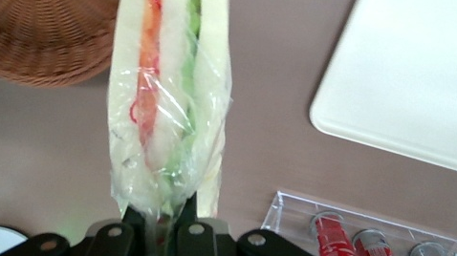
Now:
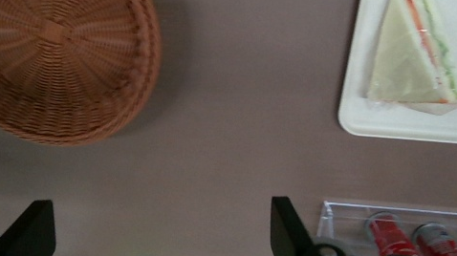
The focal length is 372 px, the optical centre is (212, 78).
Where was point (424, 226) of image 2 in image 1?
[365, 231]
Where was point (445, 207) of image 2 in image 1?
[388, 217]
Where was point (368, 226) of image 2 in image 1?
[314, 222]
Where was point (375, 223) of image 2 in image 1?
[320, 220]
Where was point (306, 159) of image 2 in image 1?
[269, 146]
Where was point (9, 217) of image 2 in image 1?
out of view
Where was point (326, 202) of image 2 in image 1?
[279, 193]
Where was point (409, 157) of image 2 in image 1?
[367, 163]
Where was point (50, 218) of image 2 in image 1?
on the gripper
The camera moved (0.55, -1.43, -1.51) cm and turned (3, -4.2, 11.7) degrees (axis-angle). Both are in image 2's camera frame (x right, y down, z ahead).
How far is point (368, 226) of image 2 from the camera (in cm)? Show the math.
Match in image 1: (314, 222)
Lens distortion: small
With the camera's turn undone = (314, 222) rotated by (-3, 4.2, -11.7) degrees = (377, 221)
Disparity in x = 377 - 368 = 9 px, too small to triangulate
Depth ≈ 56.8 cm
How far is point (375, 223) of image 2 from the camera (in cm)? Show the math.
Match in image 1: (320, 220)
Lens distortion: small
With the camera's turn undone = (320, 220) rotated by (-3, 4.2, -11.7) degrees = (383, 218)
Disparity in x = 383 - 375 = 8 px, too small to triangulate
Depth ≈ 56.2 cm
